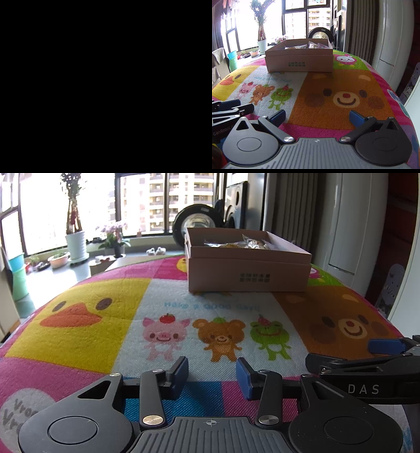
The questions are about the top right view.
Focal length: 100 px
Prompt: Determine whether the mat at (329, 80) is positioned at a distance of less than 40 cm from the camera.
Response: Yes.

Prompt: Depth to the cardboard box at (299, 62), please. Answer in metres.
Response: 0.259 m.

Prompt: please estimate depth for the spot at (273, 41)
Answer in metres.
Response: 2.467 m.

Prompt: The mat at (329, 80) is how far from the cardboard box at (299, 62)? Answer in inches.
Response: 3.8 in.

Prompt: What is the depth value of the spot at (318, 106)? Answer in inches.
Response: 6.6 in.

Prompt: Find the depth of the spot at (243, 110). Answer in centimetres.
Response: 12.3 cm.

